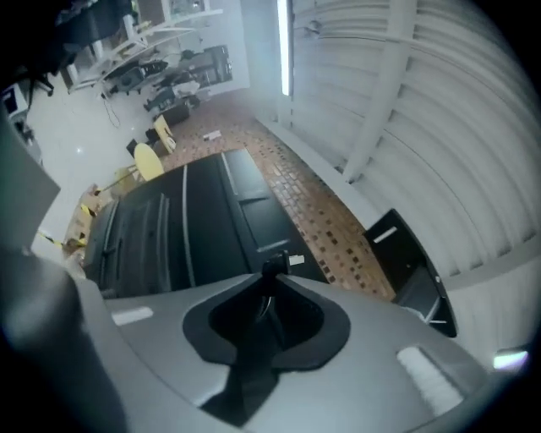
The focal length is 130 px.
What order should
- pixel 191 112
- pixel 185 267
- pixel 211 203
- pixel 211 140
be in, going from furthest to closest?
1. pixel 191 112
2. pixel 211 140
3. pixel 211 203
4. pixel 185 267

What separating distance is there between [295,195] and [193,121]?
338.2 cm

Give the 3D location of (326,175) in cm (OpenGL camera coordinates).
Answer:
(59.1, 39.5, -129.7)

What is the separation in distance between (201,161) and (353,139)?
141.4cm

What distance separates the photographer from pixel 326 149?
1.520m

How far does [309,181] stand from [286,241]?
110.7 cm

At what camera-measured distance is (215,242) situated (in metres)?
0.258

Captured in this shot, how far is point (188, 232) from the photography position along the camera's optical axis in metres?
0.270

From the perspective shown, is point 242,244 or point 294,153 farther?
point 294,153

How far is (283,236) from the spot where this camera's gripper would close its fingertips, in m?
0.180

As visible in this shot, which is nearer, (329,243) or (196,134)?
(329,243)

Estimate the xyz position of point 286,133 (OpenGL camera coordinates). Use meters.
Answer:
(0.219, 1.237, -1.817)

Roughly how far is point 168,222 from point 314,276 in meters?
0.378

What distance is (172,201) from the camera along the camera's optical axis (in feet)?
1.055

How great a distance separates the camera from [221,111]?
2.703m

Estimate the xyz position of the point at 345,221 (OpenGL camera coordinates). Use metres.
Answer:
(0.623, -0.086, -1.001)

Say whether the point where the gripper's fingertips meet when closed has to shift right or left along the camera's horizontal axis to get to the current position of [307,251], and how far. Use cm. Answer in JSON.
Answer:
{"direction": "right", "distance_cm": 8.5}

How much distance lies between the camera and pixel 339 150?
4.407ft

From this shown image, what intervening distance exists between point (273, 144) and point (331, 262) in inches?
62.88

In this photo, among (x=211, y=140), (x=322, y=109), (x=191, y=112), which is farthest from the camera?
(x=191, y=112)

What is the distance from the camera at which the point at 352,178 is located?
48.82 inches

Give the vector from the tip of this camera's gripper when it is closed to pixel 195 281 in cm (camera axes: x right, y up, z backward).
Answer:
(-14.7, -8.7, -11.1)

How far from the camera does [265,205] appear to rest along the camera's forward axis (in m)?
0.331

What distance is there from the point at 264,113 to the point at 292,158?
1.716 metres

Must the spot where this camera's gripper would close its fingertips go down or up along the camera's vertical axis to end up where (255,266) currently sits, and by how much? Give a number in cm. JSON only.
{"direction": "down", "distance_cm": 5.1}

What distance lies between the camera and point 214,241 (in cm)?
25.9

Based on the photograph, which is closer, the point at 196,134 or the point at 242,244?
the point at 242,244
